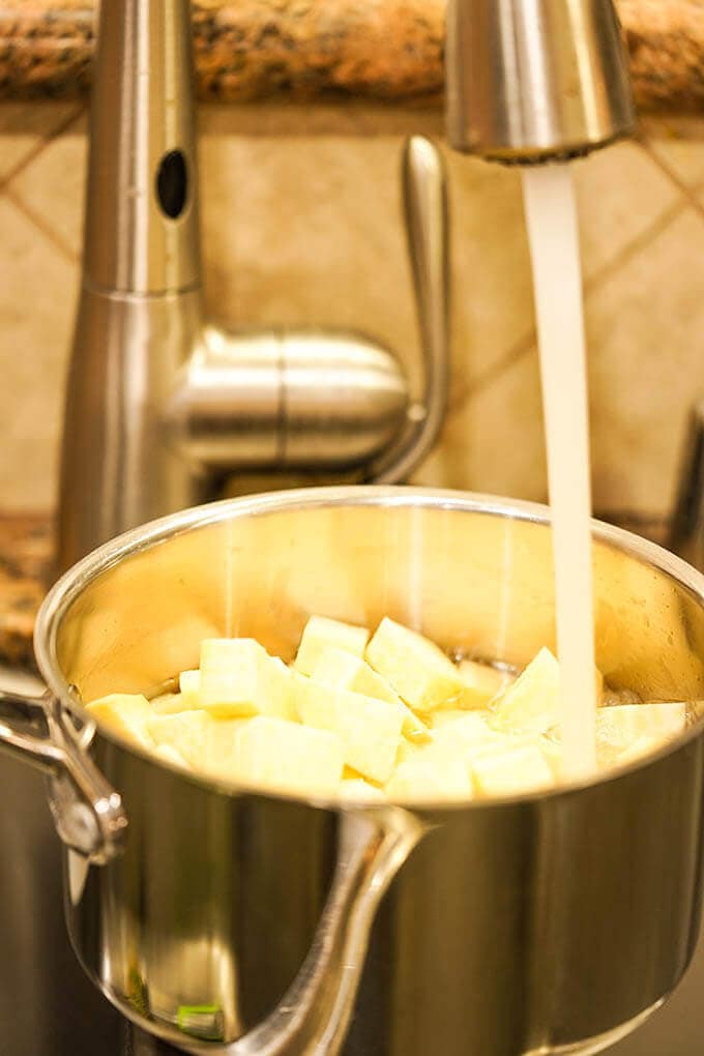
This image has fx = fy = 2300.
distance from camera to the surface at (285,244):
76.0 centimeters
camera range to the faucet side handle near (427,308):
72.2 centimeters
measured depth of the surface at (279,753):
53.8 centimeters
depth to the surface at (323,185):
75.4 centimeters
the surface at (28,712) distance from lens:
53.2 centimeters
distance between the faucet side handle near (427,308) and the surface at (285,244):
6.5 centimeters
